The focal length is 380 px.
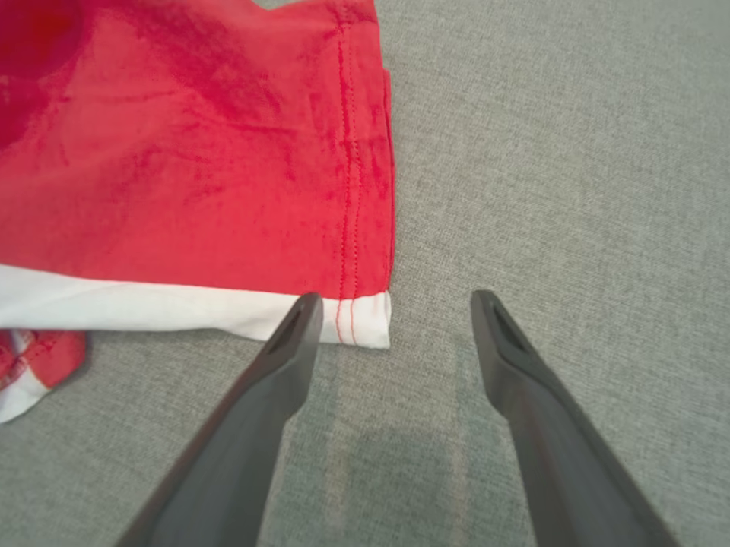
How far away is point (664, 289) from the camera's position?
13.7 centimetres

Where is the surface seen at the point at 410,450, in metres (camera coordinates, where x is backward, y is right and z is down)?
(-0.124, 0.015, 0.059)

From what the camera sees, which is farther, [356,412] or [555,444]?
[356,412]

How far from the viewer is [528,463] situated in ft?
0.229

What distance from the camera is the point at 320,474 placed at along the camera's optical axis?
0.123 m

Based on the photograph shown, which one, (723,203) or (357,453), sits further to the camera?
(723,203)

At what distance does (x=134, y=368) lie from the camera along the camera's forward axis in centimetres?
13.5

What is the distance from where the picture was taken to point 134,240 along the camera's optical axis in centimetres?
13.4

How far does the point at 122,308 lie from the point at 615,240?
181mm

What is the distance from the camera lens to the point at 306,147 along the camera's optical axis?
0.481 feet

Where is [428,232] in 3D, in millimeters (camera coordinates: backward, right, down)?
(-146, 25, -16)

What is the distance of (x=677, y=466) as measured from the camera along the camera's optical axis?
0.391ft

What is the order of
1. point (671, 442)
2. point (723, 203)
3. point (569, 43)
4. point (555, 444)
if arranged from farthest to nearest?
point (569, 43) → point (723, 203) → point (671, 442) → point (555, 444)

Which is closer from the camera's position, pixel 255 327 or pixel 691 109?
pixel 255 327

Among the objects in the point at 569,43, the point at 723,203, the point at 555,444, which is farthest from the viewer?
the point at 569,43

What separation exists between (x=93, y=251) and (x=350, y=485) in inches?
4.57

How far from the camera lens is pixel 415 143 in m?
0.159

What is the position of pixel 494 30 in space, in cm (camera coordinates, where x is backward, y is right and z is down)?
(-18.4, 6.6, -12.2)

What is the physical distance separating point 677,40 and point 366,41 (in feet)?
0.575

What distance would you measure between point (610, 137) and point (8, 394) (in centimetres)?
25.7

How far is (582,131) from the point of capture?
0.161 metres

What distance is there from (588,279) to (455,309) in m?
0.053

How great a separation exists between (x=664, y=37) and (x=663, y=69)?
29mm
